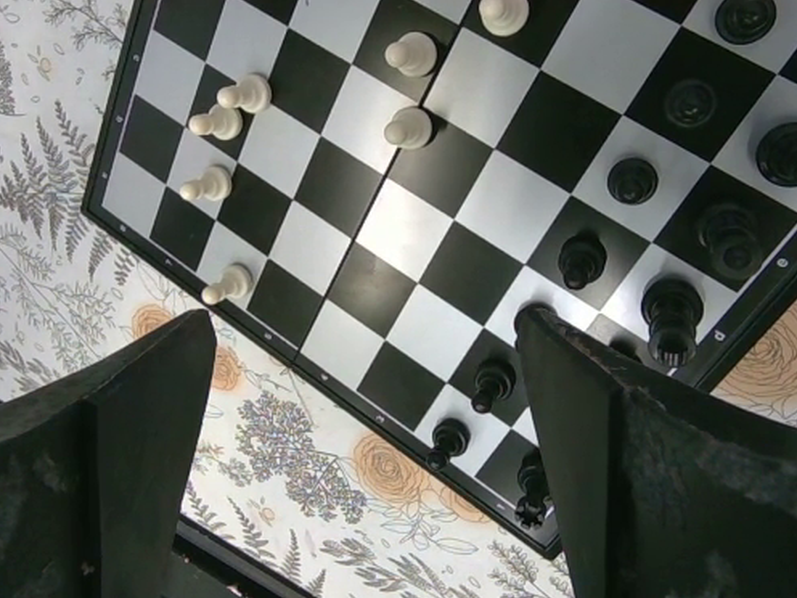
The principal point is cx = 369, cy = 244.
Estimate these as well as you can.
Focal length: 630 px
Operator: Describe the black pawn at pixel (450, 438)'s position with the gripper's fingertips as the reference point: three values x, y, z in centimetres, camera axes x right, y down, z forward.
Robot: (3.6, 6.2, 11.4)
